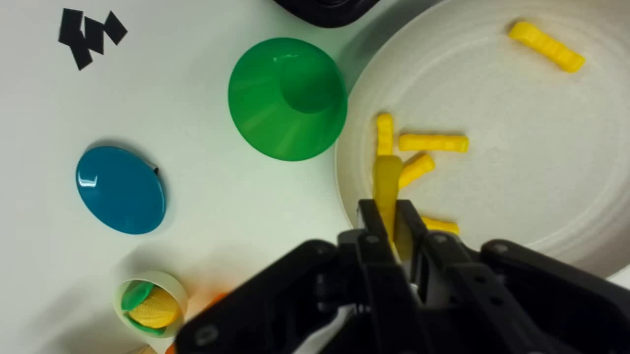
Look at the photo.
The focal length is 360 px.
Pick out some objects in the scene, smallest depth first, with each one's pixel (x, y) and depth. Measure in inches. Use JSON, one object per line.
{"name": "yellow toy corn", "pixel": [527, 33], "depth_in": 9.7}
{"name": "yellow toy corn", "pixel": [384, 122], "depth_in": 11.3}
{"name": "yellow toy corn", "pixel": [407, 142], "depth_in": 11.4}
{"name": "white round plate", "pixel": [545, 168], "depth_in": 11.4}
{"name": "yellow toy corn", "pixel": [425, 164], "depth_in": 11.6}
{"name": "green plastic cup", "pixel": [288, 98], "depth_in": 11.9}
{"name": "yellow toy corn", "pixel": [160, 309], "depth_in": 14.3}
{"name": "blue round lid", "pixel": [119, 188], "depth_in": 14.4}
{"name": "small white cup", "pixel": [165, 280], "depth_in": 14.9}

